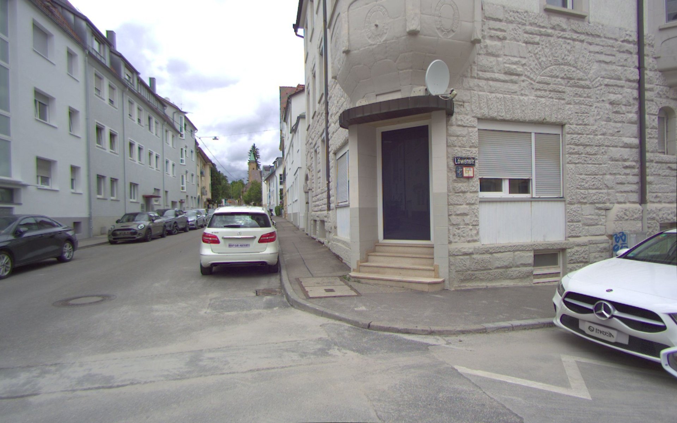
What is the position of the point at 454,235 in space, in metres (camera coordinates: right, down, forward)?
(2.17, 0.40, 6.64)

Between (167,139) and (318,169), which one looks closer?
(318,169)

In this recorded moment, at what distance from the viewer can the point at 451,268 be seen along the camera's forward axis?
6.50 meters

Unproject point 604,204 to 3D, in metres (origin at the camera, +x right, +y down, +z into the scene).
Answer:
(5.92, -0.20, 7.80)

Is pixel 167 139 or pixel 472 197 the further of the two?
pixel 167 139

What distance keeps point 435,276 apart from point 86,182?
66.9 feet

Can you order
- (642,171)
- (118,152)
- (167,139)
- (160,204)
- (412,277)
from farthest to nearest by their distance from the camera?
(167,139) → (160,204) → (118,152) → (642,171) → (412,277)

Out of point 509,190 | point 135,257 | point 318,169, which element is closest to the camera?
point 509,190

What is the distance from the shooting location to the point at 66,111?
1755 centimetres

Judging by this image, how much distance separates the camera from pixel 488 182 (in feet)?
24.6

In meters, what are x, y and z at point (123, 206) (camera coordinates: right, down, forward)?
(-14.90, -0.50, 23.76)

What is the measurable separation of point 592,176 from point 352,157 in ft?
17.7

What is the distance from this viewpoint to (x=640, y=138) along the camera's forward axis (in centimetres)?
805

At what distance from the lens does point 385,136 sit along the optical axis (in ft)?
24.3

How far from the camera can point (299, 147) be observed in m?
21.4

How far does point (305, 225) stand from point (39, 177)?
12.1 metres

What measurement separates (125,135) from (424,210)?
81.3ft

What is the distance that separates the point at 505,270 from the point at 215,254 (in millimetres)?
5978

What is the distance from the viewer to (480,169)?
6.87m

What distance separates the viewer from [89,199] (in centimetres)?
1925

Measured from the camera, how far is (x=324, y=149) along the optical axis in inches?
437

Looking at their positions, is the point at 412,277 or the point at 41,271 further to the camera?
the point at 41,271

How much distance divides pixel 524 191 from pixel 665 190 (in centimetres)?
413
